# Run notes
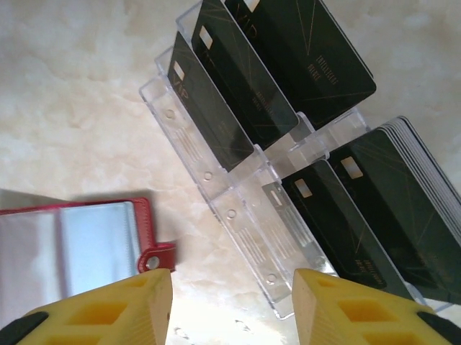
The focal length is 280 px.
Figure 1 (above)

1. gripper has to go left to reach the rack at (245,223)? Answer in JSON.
{"answer": false}
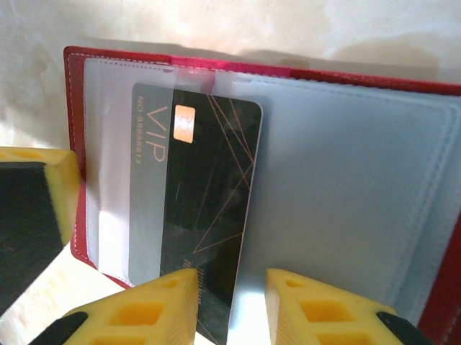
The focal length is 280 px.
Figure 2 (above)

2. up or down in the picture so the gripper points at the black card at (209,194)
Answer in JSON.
{"answer": "up"}
